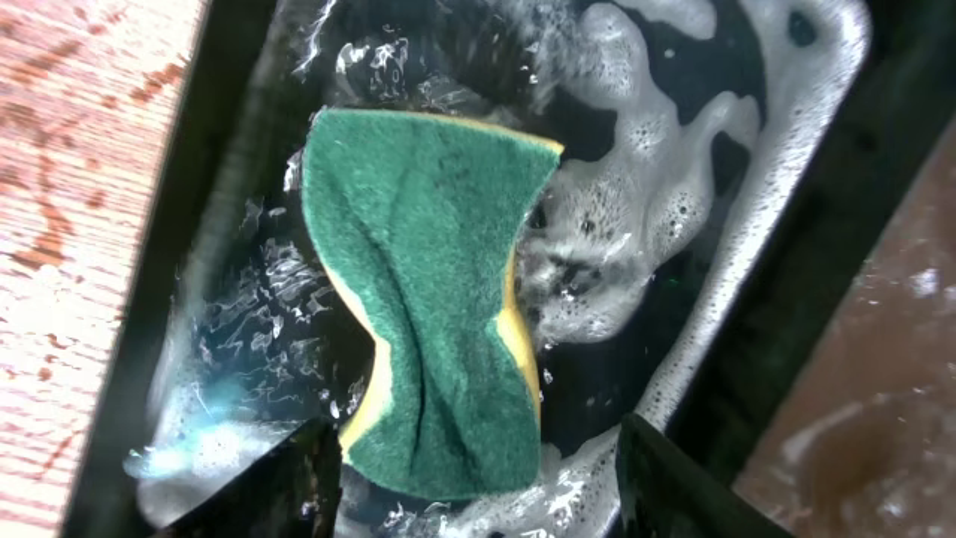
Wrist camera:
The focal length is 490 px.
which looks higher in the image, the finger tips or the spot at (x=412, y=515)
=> In the image, the finger tips appear higher than the spot at (x=412, y=515).
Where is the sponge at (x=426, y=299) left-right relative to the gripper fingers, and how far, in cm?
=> Just about 1.4 cm left.
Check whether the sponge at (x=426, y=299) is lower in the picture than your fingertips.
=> No.
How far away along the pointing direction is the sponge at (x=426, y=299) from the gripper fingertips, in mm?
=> About 46 mm along the axis.
